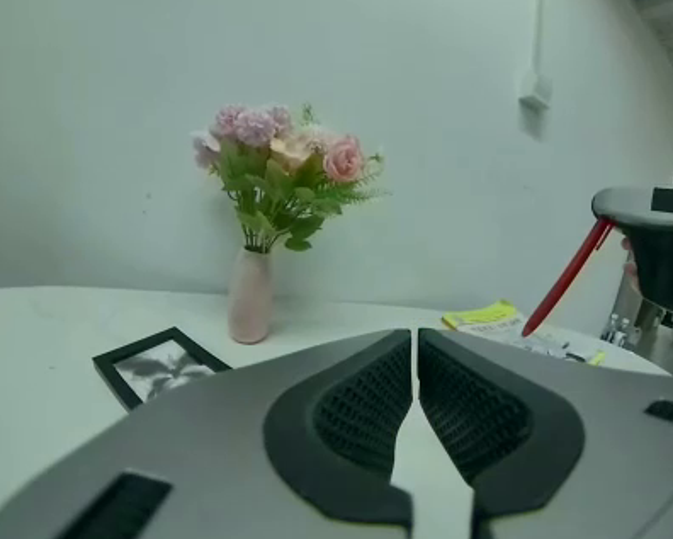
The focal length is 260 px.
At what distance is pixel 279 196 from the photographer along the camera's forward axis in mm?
298

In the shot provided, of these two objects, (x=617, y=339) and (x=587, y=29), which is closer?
(x=587, y=29)

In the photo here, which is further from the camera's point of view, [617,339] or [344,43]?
[617,339]

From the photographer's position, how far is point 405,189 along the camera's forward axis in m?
0.485

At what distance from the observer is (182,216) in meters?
0.438

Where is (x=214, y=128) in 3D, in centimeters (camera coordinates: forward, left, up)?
(27.9, 15.4, 15.7)

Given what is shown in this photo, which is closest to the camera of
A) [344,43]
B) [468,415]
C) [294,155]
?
[468,415]

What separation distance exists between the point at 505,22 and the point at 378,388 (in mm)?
823

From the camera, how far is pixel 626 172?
623mm

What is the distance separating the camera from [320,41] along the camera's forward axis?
0.362 m

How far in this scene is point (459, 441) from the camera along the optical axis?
0.275 ft

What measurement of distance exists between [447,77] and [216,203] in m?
0.527

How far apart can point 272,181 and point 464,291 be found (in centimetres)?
52.5

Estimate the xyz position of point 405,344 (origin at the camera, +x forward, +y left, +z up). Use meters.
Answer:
(0.104, -0.027, -0.032)

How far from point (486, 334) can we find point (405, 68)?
556 mm

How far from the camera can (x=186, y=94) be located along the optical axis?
367mm

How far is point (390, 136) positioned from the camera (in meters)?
0.444

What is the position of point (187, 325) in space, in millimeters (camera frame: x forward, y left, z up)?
(388, 221, -88)

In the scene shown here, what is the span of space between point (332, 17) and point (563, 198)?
0.824m

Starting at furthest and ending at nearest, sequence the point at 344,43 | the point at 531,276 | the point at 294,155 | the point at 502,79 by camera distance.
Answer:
the point at 531,276 > the point at 502,79 > the point at 344,43 > the point at 294,155

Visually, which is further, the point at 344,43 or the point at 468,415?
the point at 344,43

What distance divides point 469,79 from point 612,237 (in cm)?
103.1

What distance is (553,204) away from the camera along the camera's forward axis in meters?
0.576
